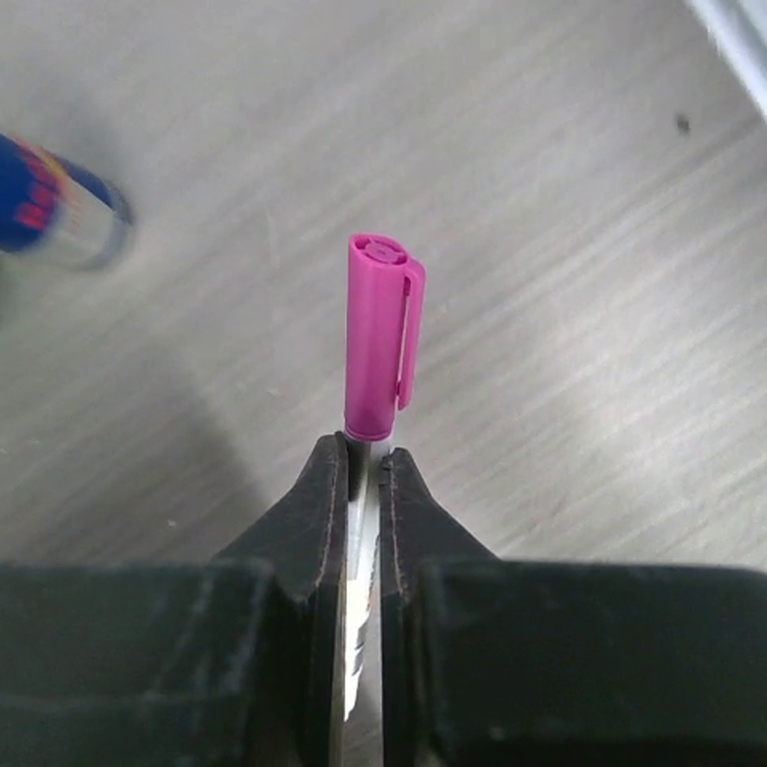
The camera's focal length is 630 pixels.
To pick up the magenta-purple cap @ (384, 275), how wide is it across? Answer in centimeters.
1.4 cm

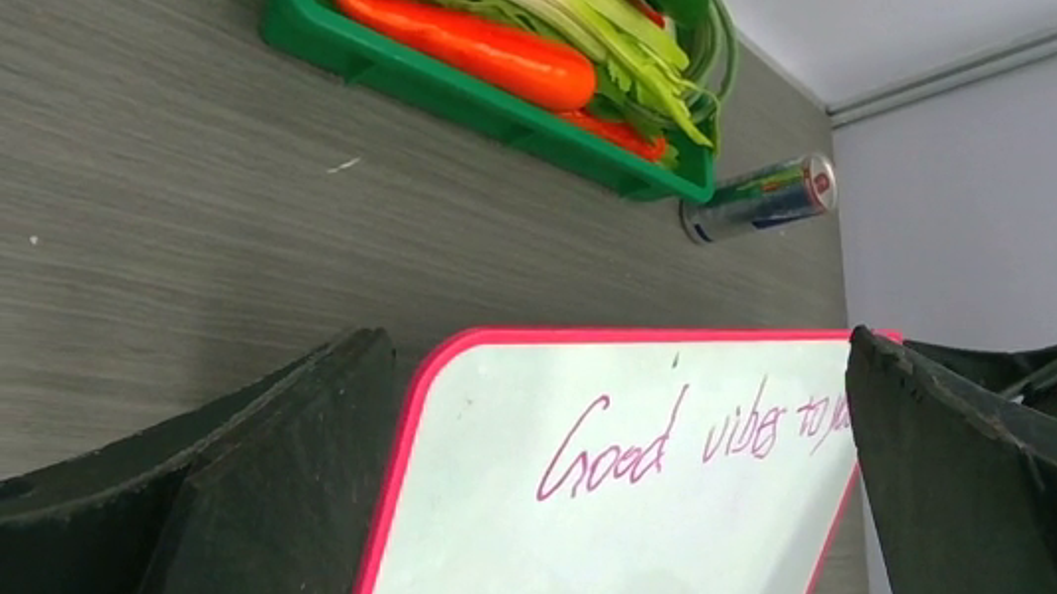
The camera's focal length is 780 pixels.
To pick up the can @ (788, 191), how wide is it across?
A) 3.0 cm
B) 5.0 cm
B

